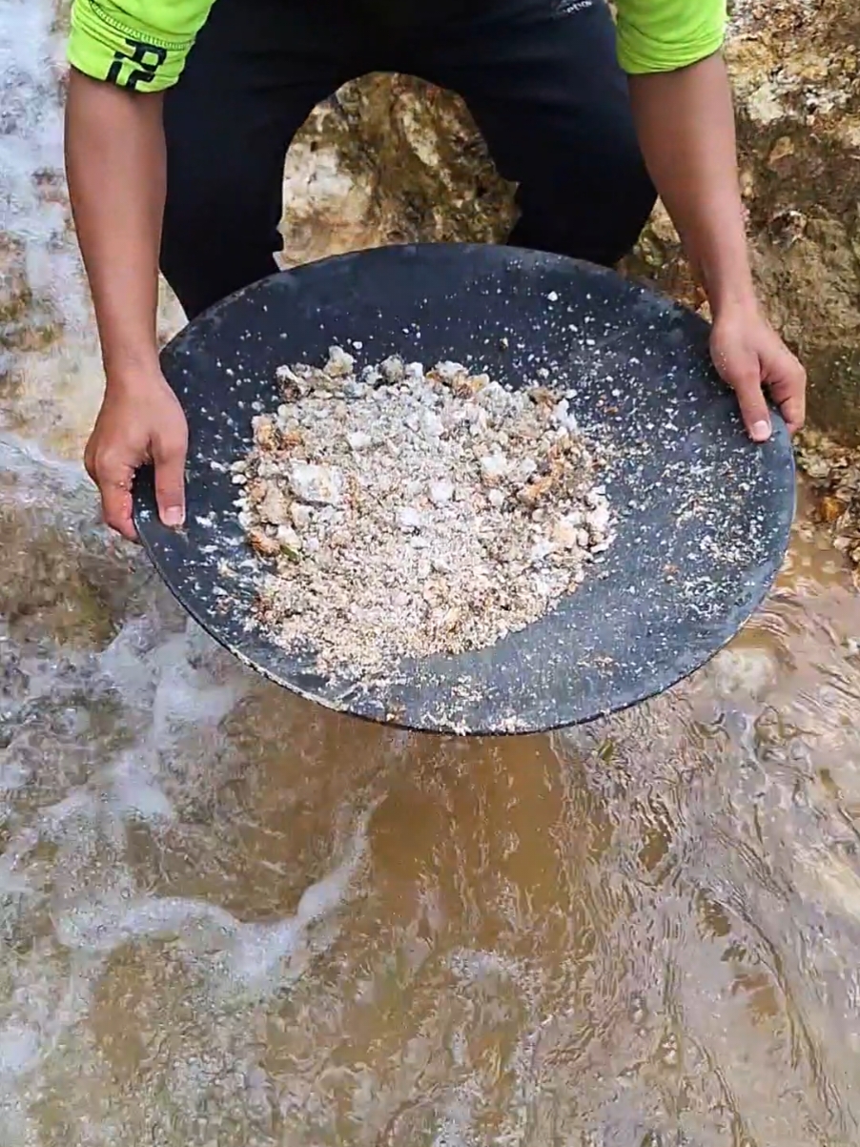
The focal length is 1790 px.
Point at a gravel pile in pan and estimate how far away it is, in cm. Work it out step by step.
Pixel: (415, 512)
Opposite edges: (243, 525), (601, 491)
Apparent size = √((601 - 243)² + (525 - 491)²) = 360 px
Physical size ≈ 26.9 cm
Distance = focal length × physical size / apparent size = 1790 × 26.9 / 360 = 133.8 cm
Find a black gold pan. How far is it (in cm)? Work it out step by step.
Pixel: (501, 332)
Opposite edges: (171, 382), (781, 552)
Apparent size = √((781 - 171)² + (552 - 382)²) = 633 px
Physical size ≈ 47.1 cm
Distance = focal length × physical size / apparent size = 1790 × 47.1 / 633 = 133.2 cm
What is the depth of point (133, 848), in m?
1.539
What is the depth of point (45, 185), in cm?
194.6
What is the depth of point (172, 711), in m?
1.614
